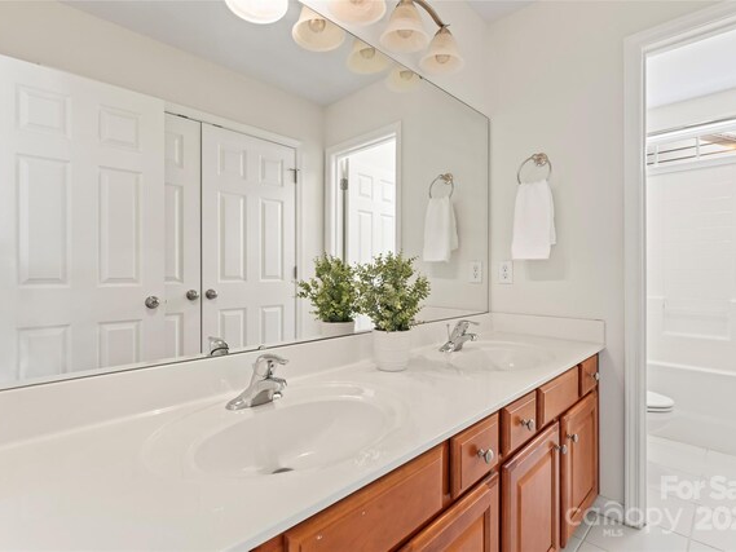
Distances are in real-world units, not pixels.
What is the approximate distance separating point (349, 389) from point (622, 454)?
1.34m

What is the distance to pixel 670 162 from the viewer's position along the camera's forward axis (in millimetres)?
2925

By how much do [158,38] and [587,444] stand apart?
6.32 ft

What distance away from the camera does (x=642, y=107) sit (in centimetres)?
156

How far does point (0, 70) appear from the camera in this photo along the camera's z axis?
743 mm

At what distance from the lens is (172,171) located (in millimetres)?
967

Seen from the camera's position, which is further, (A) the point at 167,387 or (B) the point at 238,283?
(B) the point at 238,283

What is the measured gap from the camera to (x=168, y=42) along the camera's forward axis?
97cm

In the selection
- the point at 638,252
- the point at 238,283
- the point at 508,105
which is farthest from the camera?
the point at 508,105

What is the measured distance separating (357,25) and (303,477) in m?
1.38

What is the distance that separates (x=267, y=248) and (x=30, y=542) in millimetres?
789

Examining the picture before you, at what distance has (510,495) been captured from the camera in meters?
1.01

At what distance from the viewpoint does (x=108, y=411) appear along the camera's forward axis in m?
0.82

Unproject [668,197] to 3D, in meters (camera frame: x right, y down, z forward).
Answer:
(2.29, -0.60, 2.95)

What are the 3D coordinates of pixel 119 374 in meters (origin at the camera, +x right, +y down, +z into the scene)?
(-0.52, 0.21, 0.85)

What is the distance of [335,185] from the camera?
1.32 metres

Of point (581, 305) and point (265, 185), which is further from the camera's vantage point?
point (581, 305)

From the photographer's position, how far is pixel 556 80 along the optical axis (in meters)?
1.80

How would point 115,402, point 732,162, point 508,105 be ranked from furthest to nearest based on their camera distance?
point 732,162 → point 508,105 → point 115,402

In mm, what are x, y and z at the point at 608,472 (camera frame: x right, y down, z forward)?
(1025, 837, 1654)

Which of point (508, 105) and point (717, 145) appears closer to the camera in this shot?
point (508, 105)

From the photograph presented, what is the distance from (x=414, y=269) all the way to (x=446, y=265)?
265 mm

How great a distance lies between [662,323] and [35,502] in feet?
11.8
